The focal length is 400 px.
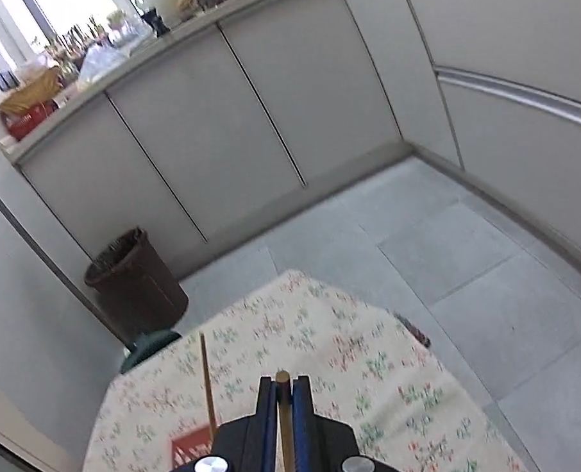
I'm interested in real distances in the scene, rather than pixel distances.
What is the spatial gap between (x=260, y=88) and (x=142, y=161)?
0.448 metres

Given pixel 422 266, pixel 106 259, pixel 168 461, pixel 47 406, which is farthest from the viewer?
pixel 106 259

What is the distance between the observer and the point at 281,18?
1.127 metres

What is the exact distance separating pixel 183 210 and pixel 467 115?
956mm

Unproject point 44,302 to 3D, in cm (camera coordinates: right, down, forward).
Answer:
(-69.8, 16.5, 95.3)

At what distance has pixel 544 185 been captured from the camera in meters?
0.710

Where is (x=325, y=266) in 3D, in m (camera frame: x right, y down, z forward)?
(0.103, 0.089, 1.160)

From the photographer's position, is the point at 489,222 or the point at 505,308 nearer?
the point at 505,308

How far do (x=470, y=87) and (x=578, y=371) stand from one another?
0.648 meters

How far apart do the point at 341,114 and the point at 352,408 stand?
1.082 meters

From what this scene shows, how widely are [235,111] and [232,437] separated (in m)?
1.247

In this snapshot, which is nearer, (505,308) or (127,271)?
(505,308)

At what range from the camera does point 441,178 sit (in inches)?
49.25

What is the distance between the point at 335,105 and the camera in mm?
1300

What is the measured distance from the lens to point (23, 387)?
702 millimetres

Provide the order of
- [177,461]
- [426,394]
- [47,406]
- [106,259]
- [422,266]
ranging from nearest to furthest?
1. [177,461]
2. [426,394]
3. [47,406]
4. [422,266]
5. [106,259]

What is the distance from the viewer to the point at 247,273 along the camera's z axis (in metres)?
1.307

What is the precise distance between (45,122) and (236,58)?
64.8 centimetres

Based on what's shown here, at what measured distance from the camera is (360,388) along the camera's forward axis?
46.9 cm

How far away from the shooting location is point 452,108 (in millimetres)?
942

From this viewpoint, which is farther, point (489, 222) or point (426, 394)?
point (489, 222)

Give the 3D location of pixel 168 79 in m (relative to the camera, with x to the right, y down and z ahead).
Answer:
(-0.375, -0.503, 1.139)

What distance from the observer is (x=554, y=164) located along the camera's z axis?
25.35 inches
